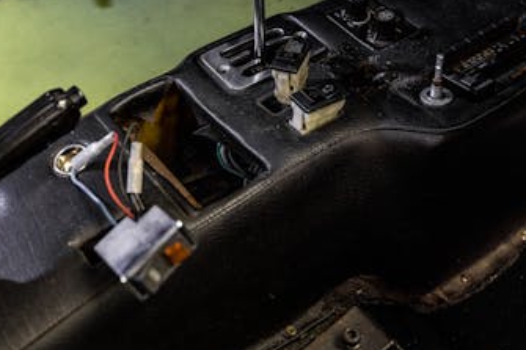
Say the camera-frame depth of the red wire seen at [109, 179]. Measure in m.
The depth is 0.649 metres.
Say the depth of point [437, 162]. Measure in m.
The depth is 0.719 metres.
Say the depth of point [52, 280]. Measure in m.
The depth is 0.615 metres.
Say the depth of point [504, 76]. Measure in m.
The depth is 0.755 metres.
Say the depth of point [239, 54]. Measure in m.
The depth is 0.758 metres.
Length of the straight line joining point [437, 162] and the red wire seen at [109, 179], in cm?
Roughly 29.1 centimetres.
